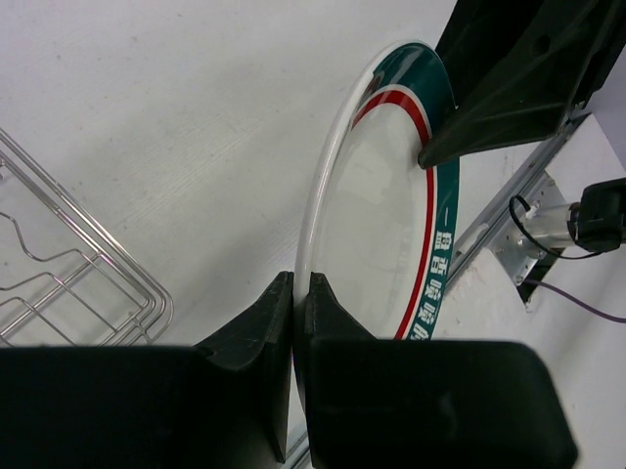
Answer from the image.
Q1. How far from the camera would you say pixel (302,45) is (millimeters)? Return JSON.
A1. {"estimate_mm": 480}

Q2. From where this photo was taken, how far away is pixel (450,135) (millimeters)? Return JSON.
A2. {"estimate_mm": 205}

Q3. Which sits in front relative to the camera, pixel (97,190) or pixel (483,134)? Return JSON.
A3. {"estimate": "pixel (483,134)"}

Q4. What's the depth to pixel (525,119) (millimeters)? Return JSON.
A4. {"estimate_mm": 213}

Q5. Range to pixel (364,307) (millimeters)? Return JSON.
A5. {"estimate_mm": 208}

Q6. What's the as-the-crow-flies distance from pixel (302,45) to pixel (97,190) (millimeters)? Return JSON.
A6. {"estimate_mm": 299}

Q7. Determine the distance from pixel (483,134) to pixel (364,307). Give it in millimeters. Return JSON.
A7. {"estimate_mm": 118}

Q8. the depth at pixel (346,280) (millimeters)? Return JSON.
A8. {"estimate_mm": 194}

